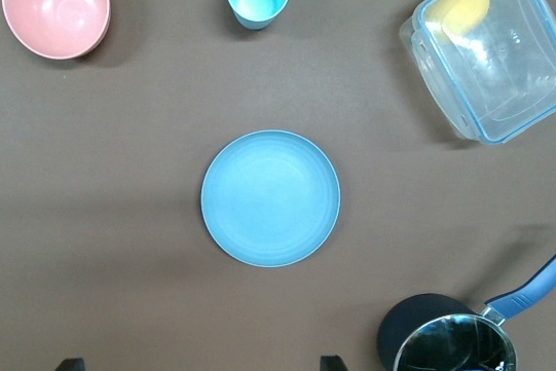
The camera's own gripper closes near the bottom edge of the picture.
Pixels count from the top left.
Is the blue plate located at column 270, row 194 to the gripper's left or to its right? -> right
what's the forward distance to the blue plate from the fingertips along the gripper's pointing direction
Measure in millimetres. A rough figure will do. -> 428 mm
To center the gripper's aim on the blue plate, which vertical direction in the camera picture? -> up
